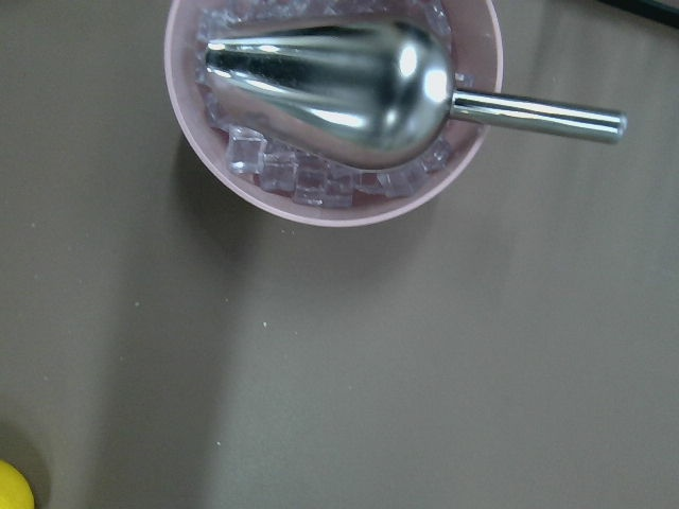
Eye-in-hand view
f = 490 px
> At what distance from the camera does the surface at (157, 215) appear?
37.7 cm
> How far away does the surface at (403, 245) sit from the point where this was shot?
39.3 cm
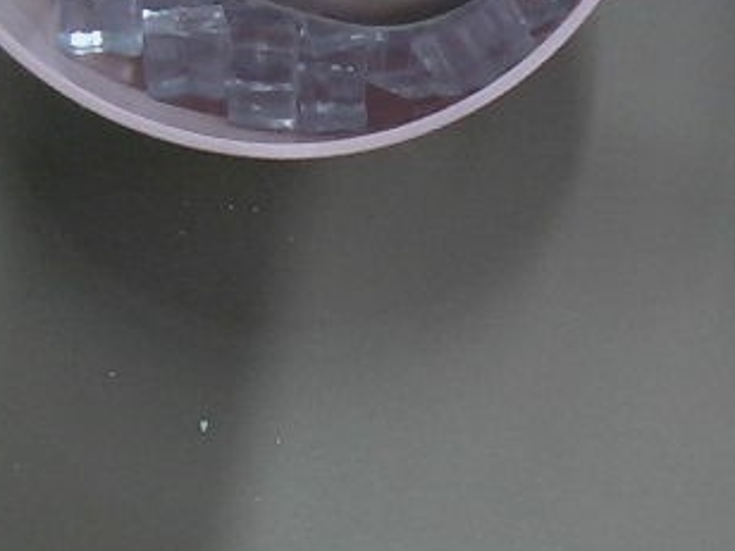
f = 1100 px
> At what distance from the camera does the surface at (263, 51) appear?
33.4 cm
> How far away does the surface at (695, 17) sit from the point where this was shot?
38.0 cm
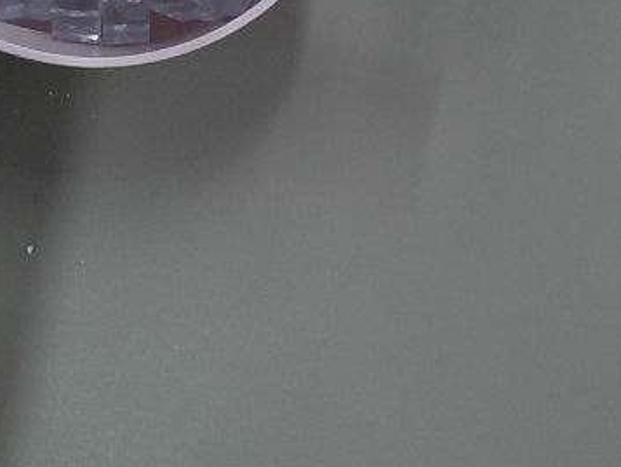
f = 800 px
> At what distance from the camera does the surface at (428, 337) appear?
40.9 cm
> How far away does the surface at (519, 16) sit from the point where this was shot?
40.5 cm
